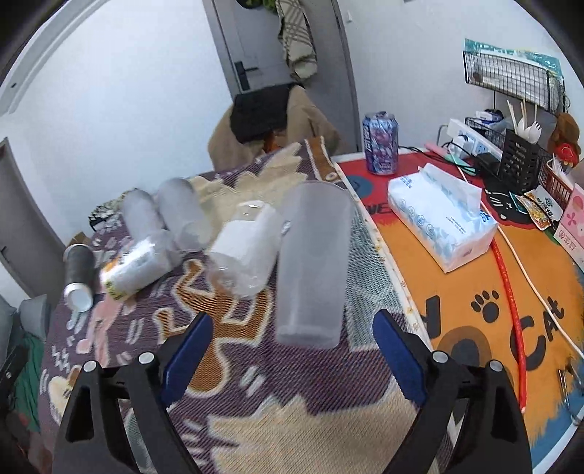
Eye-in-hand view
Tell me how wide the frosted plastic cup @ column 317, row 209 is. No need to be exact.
6 centimeters
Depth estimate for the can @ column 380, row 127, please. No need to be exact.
31 centimeters
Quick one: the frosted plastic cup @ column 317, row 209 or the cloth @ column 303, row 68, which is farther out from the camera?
The cloth
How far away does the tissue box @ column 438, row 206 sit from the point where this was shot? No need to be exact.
21 centimeters
